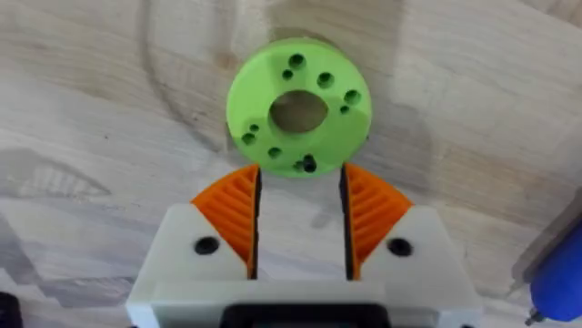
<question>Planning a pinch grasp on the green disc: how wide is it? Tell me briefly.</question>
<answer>Something like 0.087 metres.</answer>
